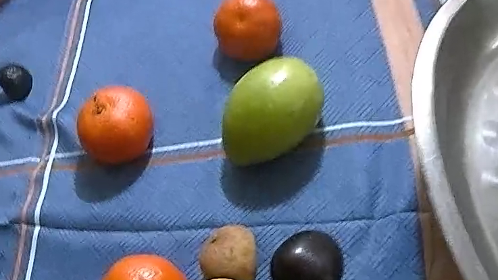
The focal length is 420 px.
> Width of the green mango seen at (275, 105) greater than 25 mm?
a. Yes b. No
a. Yes
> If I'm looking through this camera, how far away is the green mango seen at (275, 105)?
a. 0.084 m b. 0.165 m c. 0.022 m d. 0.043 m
b. 0.165 m
